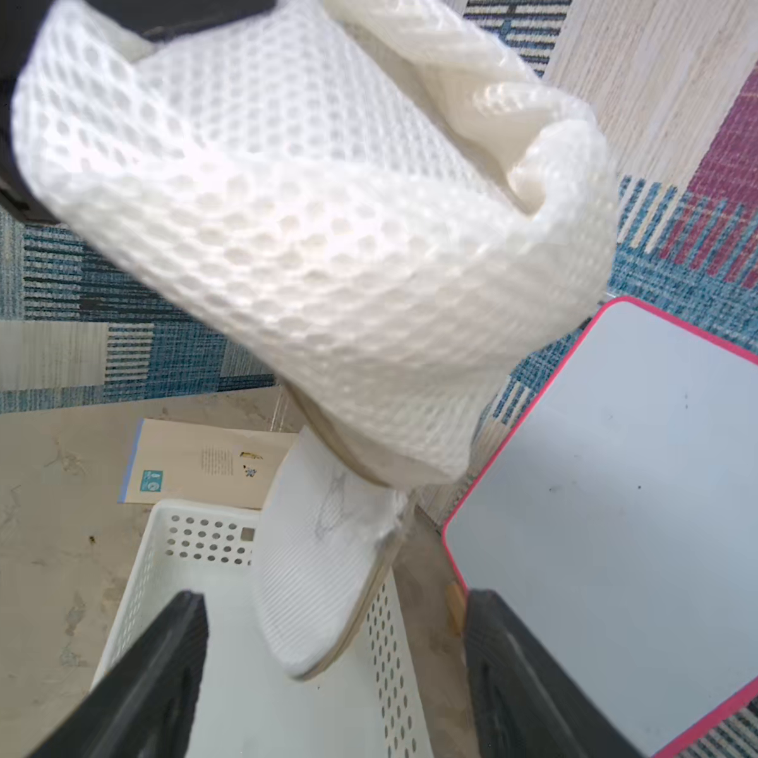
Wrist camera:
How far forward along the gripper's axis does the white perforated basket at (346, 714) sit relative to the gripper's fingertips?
~0.166 m
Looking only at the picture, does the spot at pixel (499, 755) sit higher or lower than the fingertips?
lower
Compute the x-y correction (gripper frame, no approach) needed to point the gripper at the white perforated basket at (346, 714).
right by 0.007 m and down by 0.362 m
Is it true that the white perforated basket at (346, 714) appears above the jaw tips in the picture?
no
